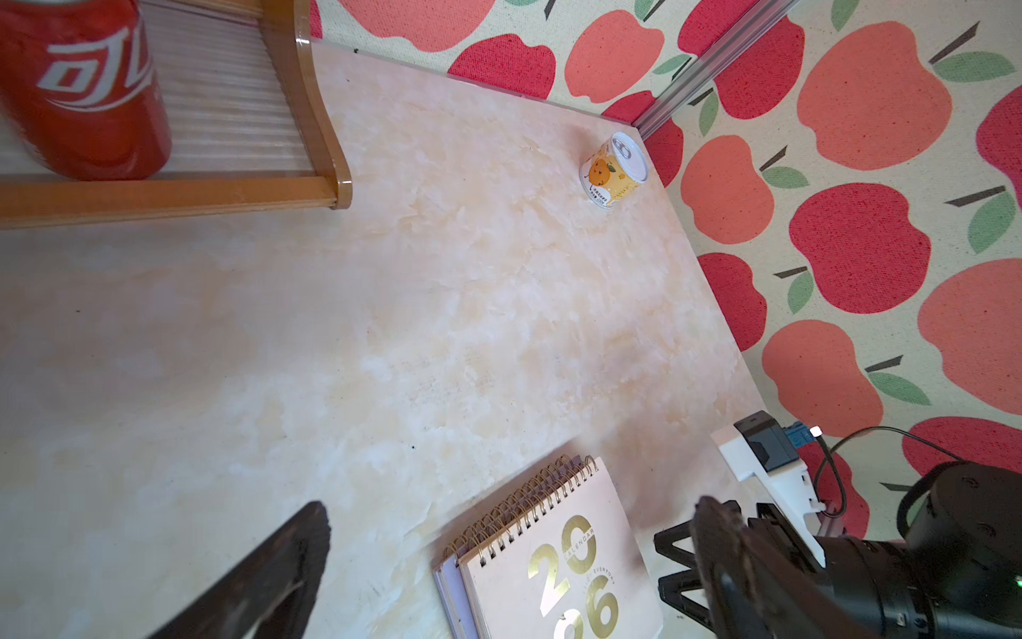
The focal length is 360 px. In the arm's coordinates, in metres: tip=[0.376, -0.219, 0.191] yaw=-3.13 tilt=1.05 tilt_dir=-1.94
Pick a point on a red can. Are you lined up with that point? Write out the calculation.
Red can: at (83, 88)
Spot straight below the gripper: (354, 510)
Offset right in the picture ≈ -0.159 m
Offset up in the picture ≈ 0.153 m
Picture right, in the arm's axes = (cos(yaw), sin(yaw)) = (cos(-3.13), sin(-3.13)) = (-1.000, -0.012)
Picture up, in the arm's axes = (-sin(yaw), cos(yaw)) = (0.012, -1.000)
Move = offset right · picture right + offset up · picture up = -0.159 · (-1.000, -0.012) + 0.153 · (0.012, -1.000) = (0.161, -0.151) m
Goal = tip + move = (0.376, -0.219) + (0.161, -0.151) = (0.537, -0.370) m
Length of the move = √(0.161² + (-0.151)²) = 0.221 m
Lined up (within 0.02 m)? 0.221 ≥ 0.02, so no
